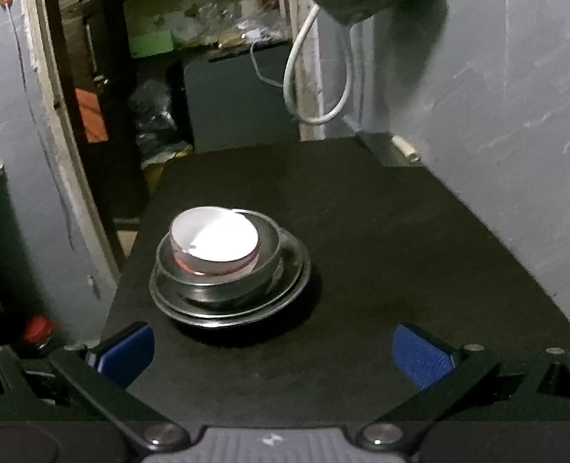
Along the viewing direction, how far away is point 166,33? Its depth is about 175.3cm.
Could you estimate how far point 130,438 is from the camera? Somewhere near 5.2cm.
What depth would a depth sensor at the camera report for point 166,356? Point 166,356 sits about 32.3cm away.
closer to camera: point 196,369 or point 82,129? Point 196,369 is the nearer one.
